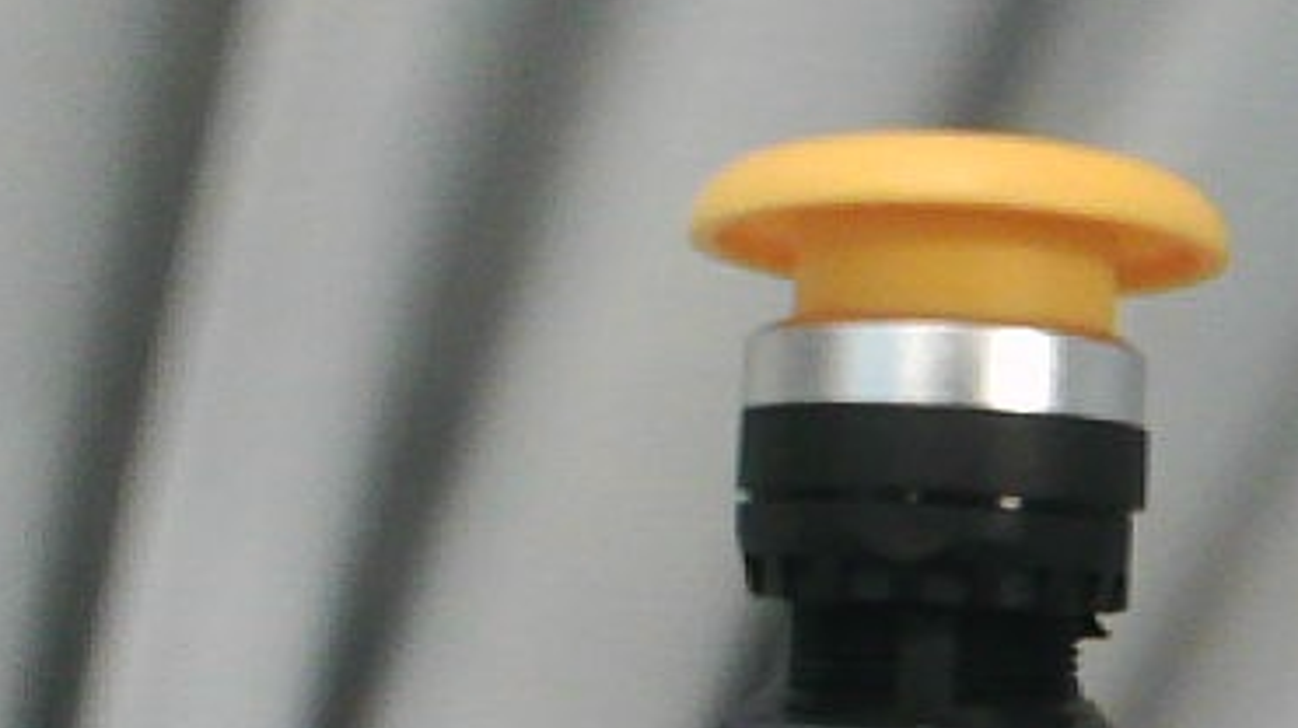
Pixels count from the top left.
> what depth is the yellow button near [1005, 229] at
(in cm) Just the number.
11.0
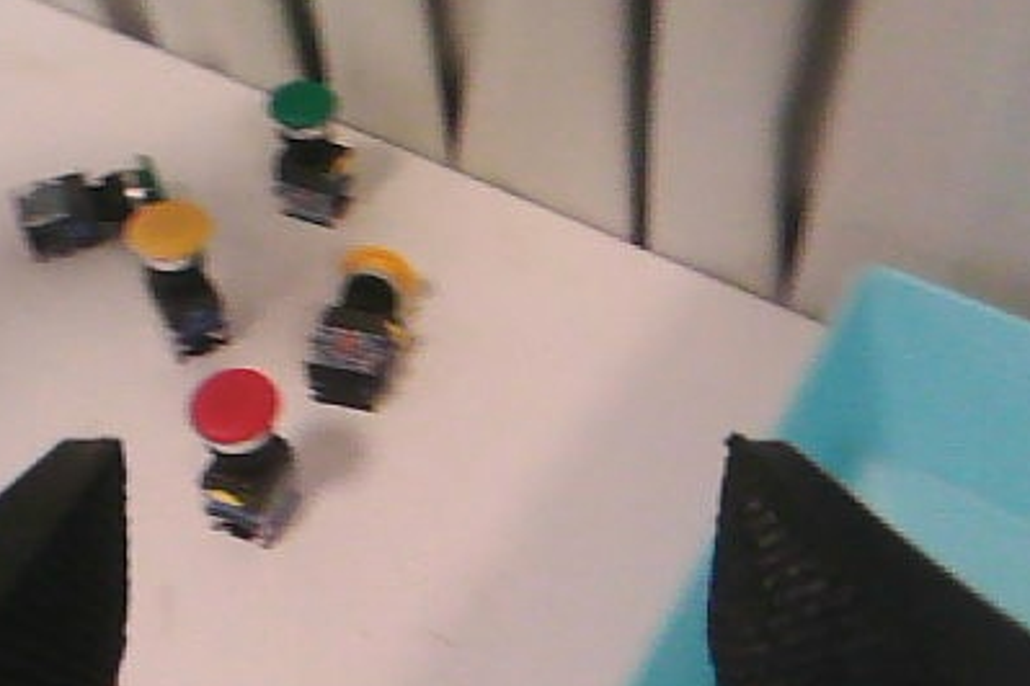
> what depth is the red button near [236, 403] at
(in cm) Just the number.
51.9
